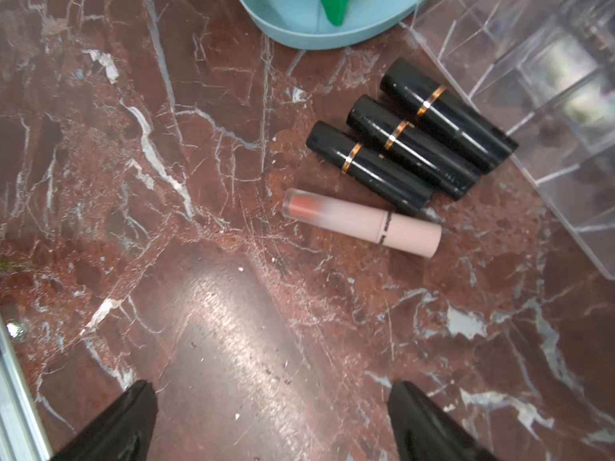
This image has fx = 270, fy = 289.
The blue dish at (294, 22) and the pink tube at (373, 224), which one is more close to the robot fingers? Answer in a sentence.
Measured against the blue dish at (294, 22) and the pink tube at (373, 224), the gripper tips sit closer to the pink tube.
